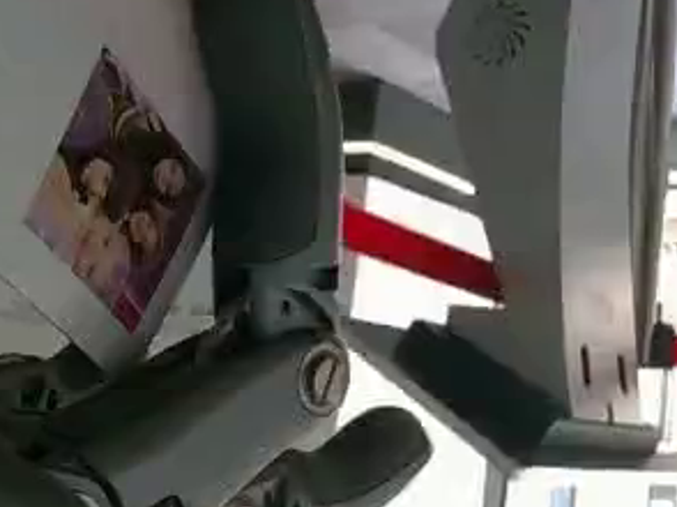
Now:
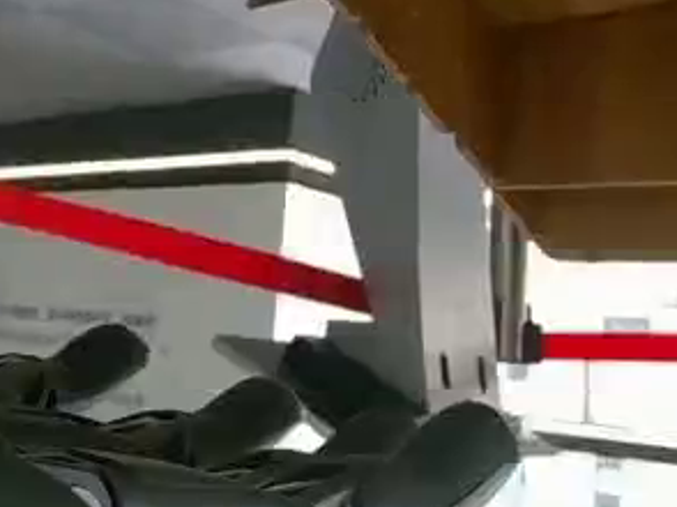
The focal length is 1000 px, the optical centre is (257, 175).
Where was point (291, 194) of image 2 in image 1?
[371, 188]
